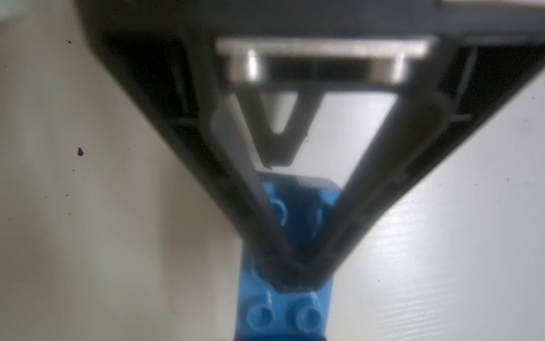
Q: Compare the depth of the spot at <302, 286> and the spot at <192, 258>. Which is farther?
A: The spot at <192, 258>
Q: what's the real distance the spot at <485, 258> to the spot at <454, 274>
A: 2.2cm
Q: Could you estimate how far the spot at <450, 217> is from the camera?
A: 17.9cm
